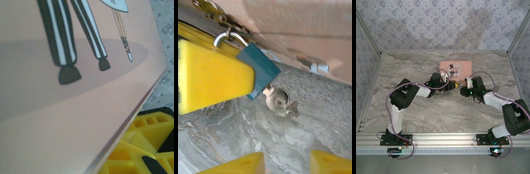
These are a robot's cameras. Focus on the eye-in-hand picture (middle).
- gripper tip distance to the small teal padlock at pixel (259, 71): 5.0 centimeters
